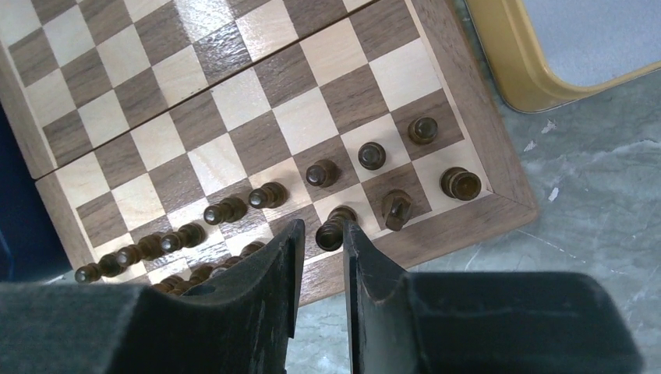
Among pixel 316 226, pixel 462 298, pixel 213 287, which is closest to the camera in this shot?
pixel 462 298

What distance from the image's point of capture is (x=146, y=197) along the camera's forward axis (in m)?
0.22

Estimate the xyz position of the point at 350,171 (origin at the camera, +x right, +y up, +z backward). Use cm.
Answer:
(0.8, 0.8, -19.4)

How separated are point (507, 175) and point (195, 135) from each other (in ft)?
0.60

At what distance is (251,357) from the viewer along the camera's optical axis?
0.212ft

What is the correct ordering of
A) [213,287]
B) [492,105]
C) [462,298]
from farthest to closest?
[492,105] → [213,287] → [462,298]

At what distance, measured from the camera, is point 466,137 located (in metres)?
0.18

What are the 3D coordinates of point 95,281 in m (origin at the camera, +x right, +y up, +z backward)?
(-0.155, -0.062, -0.215)

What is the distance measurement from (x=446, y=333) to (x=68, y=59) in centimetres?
28.1

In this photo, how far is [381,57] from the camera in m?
0.19

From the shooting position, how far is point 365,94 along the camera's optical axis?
18.9 cm

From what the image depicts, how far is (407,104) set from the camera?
0.19 metres

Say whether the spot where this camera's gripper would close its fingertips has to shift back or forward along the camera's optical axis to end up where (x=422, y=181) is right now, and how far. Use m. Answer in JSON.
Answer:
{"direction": "forward", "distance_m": 0.038}

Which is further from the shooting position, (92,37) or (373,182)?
(92,37)

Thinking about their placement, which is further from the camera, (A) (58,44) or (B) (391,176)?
(A) (58,44)

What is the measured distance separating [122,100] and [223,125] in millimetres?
71

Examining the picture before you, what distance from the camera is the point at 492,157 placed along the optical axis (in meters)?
0.18

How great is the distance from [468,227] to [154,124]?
0.20 meters

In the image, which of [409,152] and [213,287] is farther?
[409,152]

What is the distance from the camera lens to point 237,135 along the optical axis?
0.20 metres

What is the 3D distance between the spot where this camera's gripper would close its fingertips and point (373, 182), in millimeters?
54

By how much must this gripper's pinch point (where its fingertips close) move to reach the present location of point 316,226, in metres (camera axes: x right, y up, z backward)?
(-0.006, -0.005, -0.051)

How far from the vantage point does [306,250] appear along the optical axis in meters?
0.20

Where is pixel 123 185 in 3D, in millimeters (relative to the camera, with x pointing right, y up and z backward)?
(-139, 0, -219)

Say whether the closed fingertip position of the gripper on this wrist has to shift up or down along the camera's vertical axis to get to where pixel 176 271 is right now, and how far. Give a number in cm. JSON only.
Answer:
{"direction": "down", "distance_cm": 3.7}

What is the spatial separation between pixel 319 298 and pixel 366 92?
12.4 cm

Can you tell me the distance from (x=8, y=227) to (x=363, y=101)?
23.4 cm
